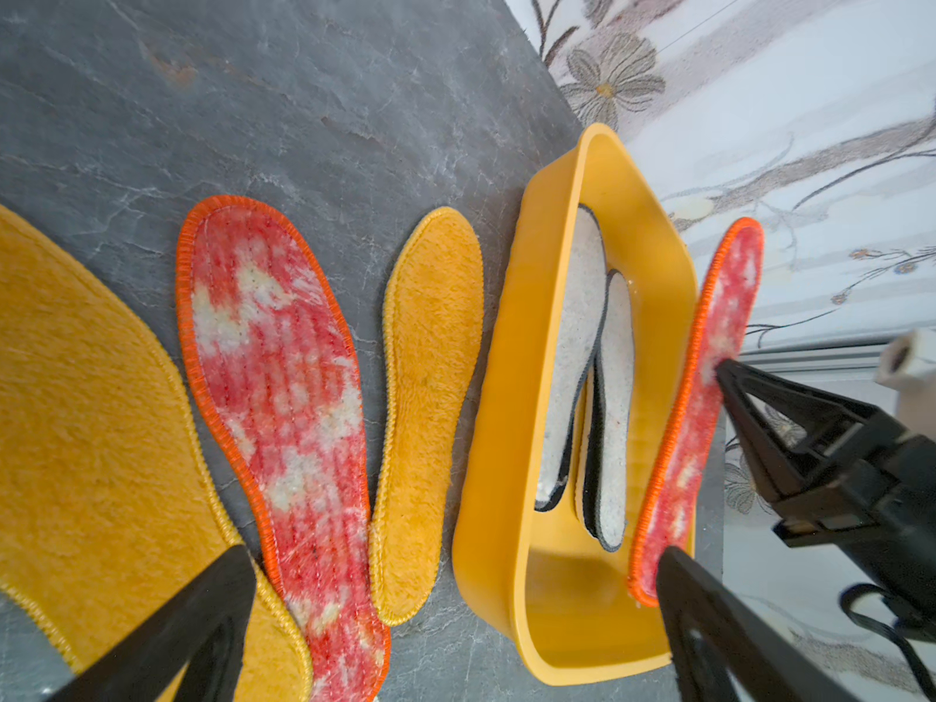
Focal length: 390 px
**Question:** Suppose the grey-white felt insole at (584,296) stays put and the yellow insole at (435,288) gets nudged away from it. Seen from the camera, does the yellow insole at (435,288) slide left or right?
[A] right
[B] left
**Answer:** [B] left

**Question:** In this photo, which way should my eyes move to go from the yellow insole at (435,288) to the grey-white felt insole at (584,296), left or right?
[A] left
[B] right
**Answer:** [B] right

